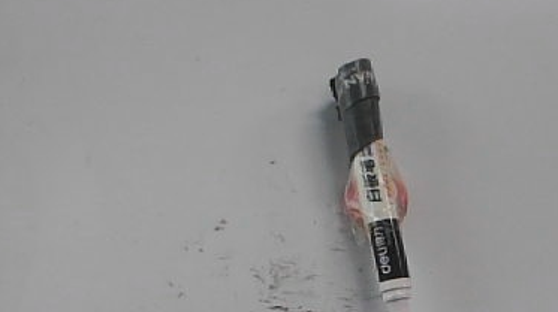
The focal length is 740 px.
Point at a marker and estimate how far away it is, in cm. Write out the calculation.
Pixel: (377, 197)
Edges: (346, 207), (407, 200)
Apparent size = sqrt((407 - 346)^2 + (207 - 200)^2) = 61 px
Real size ≈ 2.9 cm
Depth = focal length * real size / apparent size = 740 * 2.9 / 61 = 35.2 cm
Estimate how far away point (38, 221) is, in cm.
36.8
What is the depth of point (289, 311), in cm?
35.4
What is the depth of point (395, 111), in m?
0.37
